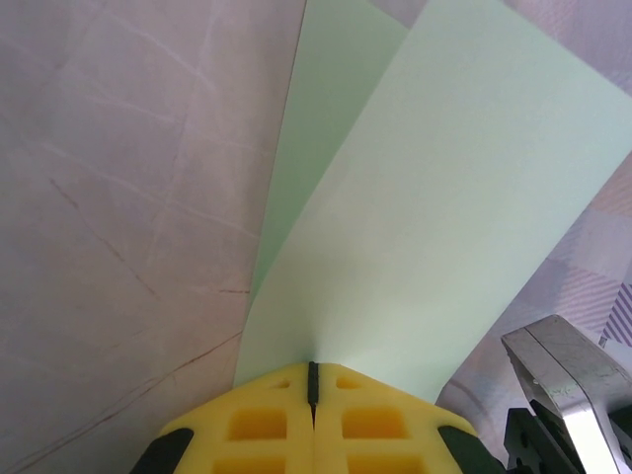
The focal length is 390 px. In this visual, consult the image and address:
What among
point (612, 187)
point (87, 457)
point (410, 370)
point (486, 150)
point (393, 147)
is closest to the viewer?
point (87, 457)

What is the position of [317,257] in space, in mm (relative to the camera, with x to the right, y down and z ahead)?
(2, 4, 83)

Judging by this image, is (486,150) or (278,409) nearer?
(278,409)

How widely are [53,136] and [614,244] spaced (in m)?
0.420

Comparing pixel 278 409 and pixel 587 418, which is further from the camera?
pixel 587 418

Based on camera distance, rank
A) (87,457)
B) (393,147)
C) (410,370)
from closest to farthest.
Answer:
(87,457)
(393,147)
(410,370)

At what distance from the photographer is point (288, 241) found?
0.250 feet

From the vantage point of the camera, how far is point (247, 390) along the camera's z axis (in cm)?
7.5

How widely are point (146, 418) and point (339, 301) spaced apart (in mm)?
46

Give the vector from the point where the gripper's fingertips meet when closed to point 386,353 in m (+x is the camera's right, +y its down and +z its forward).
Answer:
(0.022, -0.001, 0.023)

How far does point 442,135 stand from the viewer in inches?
3.72

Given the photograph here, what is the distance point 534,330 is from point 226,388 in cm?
11.8

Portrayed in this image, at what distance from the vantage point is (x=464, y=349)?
159mm

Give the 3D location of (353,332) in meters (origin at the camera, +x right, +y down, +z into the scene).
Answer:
(0.011, 0.024, 0.100)

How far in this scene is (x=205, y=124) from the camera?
58mm

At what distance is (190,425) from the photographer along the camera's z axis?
2.50 inches

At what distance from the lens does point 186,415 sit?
67 millimetres

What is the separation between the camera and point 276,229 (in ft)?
0.240

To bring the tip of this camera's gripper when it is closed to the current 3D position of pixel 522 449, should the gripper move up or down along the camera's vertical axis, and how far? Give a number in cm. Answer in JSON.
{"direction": "down", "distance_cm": 5.9}

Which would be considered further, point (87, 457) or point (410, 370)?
point (410, 370)

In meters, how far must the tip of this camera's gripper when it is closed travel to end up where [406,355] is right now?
0.044

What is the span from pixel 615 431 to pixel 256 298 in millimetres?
111

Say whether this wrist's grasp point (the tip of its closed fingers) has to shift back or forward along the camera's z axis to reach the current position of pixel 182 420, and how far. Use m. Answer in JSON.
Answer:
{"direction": "back", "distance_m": 0.027}

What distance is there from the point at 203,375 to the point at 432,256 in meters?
0.072

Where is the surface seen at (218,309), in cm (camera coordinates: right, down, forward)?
(-1.7, 1.3, 7.0)

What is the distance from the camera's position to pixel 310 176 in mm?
75

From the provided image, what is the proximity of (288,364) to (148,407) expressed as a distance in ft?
0.102
